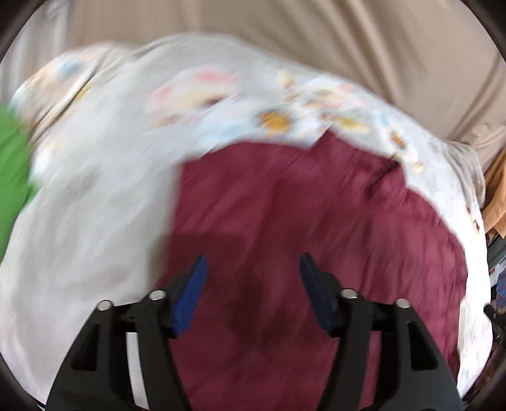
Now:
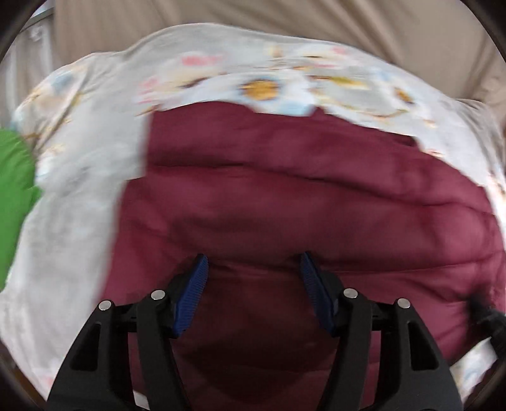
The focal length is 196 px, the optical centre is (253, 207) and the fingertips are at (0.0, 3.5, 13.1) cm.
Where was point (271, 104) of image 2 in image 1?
[281, 137]
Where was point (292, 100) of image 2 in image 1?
[301, 137]
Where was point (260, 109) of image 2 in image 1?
[271, 141]
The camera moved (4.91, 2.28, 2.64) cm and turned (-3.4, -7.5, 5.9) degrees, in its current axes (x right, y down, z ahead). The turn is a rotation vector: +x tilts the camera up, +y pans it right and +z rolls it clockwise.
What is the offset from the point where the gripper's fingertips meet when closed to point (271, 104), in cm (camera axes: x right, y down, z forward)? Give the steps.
Same point in image 1: (281, 137)
Lens distortion: significant, but it mostly cancels in the depth
With the camera's turn undone = (281, 137) rotated by (3.4, 7.5, -5.9) degrees = (300, 118)
Parallax in x = 300 - 271 = 29 px
Pixels from centre = 300 - 253 = 47 px
Depth = (focal length * move right - pixels from centre * move ahead) / parallax = (196 * 4.91 - 47 * 2.64) / 29 = (962.36 - 124.08) / 29 = 838.28 / 29 = 28.9 cm
Right of the camera ~ 2.9 cm
Down from the camera ~ -16.9 cm
From the fingertips = (right, down, depth) - fingertips = (2.9, -16.9, 28.9) - (0.0, 3.5, 13.1) = (2.9, -20.4, 15.8) cm
Between the fingers? no
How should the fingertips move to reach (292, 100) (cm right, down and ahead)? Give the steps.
Same point in image 1: (301, 137)
Lens distortion: too large to triangulate
Depth by eye ~ 28.4 cm
Right of the camera ~ 6.5 cm
Down from the camera ~ -17.7 cm
From the fingertips = (right, down, depth) - fingertips = (6.5, -17.7, 28.4) - (0.0, 3.5, 13.1) = (6.5, -21.2, 15.3) cm
Between the fingers? no
